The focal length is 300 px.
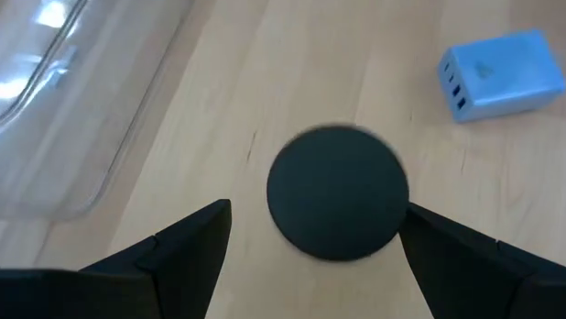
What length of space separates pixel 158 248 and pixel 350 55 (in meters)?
0.207

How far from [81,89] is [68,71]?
0.084 feet

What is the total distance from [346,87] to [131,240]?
0.615ft

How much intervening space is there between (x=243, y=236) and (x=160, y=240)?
127 mm

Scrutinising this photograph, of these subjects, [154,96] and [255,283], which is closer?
[255,283]

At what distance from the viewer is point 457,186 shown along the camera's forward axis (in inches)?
7.43

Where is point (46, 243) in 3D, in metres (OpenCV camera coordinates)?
(-0.168, 0.059, 0.209)

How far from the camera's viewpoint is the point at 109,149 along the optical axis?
227mm

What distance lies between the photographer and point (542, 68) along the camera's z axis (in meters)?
0.179

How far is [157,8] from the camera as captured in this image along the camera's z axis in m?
0.270

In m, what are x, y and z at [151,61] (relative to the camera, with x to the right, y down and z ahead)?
(-0.111, -0.082, 0.251)

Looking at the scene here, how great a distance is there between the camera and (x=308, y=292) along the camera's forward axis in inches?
7.05

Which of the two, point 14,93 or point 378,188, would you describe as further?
point 14,93

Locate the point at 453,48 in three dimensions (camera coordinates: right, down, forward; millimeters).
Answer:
(111, -72, 190)

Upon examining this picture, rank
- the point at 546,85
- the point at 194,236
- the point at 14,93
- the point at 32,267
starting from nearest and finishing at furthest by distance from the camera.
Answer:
the point at 194,236 < the point at 546,85 < the point at 32,267 < the point at 14,93

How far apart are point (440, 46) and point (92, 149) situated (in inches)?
10.97

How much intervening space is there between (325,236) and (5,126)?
0.965ft

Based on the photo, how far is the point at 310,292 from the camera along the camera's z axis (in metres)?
0.179

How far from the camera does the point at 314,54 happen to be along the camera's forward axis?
23.4 centimetres

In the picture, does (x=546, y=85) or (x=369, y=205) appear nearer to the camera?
(x=369, y=205)

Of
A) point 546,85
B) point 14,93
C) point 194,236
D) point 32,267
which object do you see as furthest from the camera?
point 14,93

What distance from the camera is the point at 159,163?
0.219 m

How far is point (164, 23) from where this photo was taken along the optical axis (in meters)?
0.263
